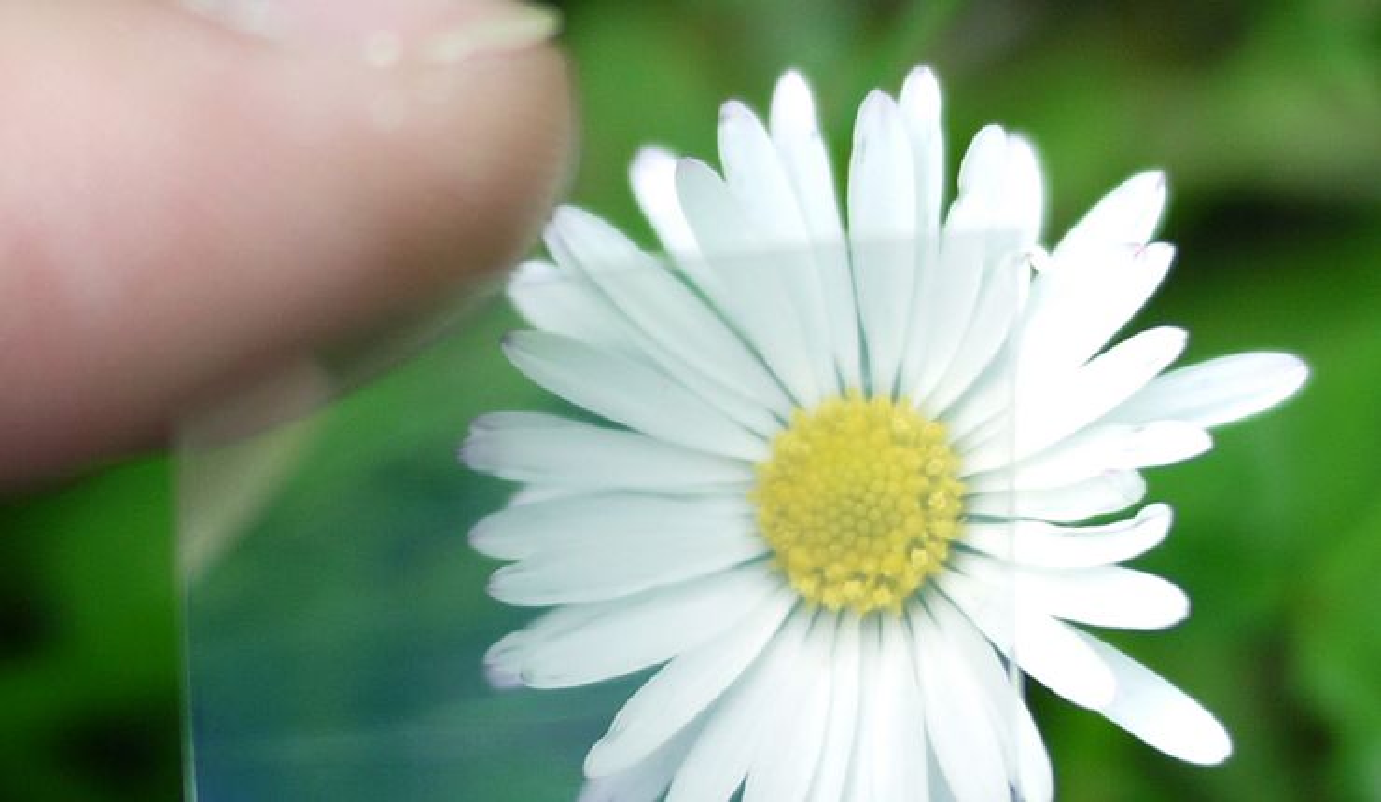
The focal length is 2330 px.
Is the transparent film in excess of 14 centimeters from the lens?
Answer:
no
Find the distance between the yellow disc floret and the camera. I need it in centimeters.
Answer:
approximately 6.3 centimeters
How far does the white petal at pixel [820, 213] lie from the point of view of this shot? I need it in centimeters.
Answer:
approximately 6.3 centimeters
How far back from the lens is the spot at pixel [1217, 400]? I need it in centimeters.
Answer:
approximately 6.1 centimeters
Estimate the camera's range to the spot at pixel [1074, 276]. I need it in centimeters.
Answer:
approximately 6.1 centimeters
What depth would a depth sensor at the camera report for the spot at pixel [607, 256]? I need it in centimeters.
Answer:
approximately 6.2 centimeters
